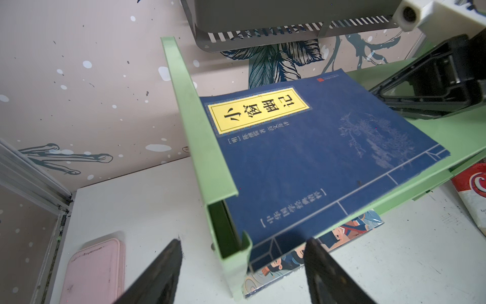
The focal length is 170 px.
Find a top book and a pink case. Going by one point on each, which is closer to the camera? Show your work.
Top book: pixel (319, 149), depth: about 13.6 cm
Pink case: pixel (95, 271), depth: about 31.9 cm
Compare the depths: 13.6 < 31.9
Closer to the camera: top book
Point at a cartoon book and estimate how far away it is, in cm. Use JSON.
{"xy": [368, 221], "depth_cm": 26.8}
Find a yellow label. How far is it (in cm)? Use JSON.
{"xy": [237, 114], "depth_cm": 14.9}
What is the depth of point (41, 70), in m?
0.30
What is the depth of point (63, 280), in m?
0.33
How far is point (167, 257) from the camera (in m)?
0.08
